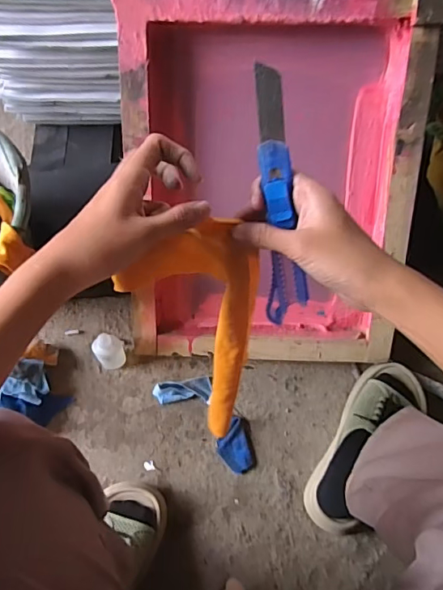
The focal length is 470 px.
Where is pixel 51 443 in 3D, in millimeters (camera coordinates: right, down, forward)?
(-112, 98, 300)

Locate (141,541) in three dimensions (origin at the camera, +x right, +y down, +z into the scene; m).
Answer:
(-0.102, 0.310, 0.581)

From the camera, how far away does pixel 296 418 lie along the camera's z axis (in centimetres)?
70.2

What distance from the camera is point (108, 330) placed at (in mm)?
738

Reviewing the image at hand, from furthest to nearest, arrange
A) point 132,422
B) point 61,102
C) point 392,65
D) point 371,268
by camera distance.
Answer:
point 61,102 → point 132,422 → point 392,65 → point 371,268

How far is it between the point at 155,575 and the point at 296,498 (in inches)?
8.54

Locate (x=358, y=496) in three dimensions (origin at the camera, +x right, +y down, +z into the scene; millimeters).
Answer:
(149, 224, 533)

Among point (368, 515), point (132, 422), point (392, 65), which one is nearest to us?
point (368, 515)

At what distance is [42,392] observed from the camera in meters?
0.667

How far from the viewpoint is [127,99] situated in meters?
0.582

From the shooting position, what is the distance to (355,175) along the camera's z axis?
0.652 metres

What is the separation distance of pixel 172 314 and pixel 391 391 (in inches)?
12.81

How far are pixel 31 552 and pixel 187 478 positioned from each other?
40.6 centimetres

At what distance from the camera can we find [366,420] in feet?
2.079

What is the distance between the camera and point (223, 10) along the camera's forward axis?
0.554 meters

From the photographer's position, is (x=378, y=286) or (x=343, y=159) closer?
(x=378, y=286)

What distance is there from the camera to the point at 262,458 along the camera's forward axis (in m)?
0.682

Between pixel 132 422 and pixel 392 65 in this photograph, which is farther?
pixel 132 422

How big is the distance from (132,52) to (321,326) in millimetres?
449

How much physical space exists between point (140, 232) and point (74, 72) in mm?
548

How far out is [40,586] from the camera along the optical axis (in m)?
0.277

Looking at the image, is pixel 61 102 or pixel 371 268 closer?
pixel 371 268

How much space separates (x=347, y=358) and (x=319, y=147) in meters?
0.301
